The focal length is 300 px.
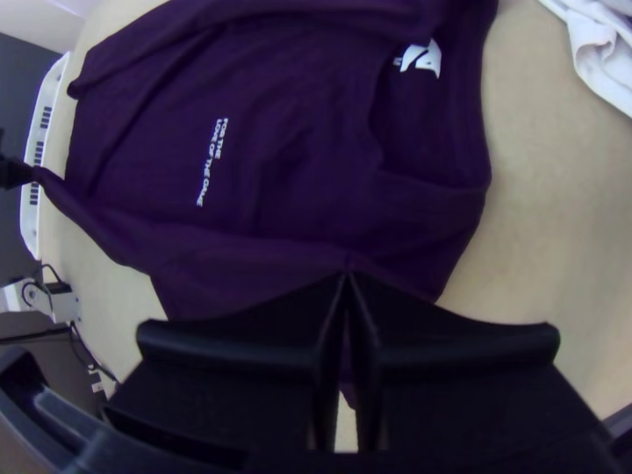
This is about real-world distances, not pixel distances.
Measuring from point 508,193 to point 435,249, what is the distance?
6.4 cm

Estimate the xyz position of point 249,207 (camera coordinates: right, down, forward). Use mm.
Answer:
(-53, -23, 236)

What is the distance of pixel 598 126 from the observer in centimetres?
13.1

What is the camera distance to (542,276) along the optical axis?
0.16m

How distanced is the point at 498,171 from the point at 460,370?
0.563 feet

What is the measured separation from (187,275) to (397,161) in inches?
7.17

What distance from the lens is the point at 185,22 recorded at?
24.5cm

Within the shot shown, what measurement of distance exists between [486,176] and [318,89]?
5.43 inches

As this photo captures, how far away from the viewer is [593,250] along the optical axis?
0.14 meters

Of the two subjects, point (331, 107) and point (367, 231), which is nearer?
point (367, 231)

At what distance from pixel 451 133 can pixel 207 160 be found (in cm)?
20.5

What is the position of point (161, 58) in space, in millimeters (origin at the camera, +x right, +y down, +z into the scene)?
(-194, -205, 282)

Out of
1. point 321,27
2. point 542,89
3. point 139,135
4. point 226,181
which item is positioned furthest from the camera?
point 139,135

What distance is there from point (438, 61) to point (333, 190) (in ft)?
0.39

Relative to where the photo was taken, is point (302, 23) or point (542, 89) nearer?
point (542, 89)

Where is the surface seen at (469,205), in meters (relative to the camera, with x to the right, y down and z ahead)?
(0.095, -0.018, 0.171)

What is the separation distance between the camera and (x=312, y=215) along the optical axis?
200 mm

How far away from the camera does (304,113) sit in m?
0.22

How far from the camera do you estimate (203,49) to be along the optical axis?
0.844ft

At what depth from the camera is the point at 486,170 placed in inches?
6.60

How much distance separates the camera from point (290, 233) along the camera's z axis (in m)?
0.21

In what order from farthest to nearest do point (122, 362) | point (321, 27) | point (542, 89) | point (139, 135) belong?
point (122, 362)
point (139, 135)
point (321, 27)
point (542, 89)
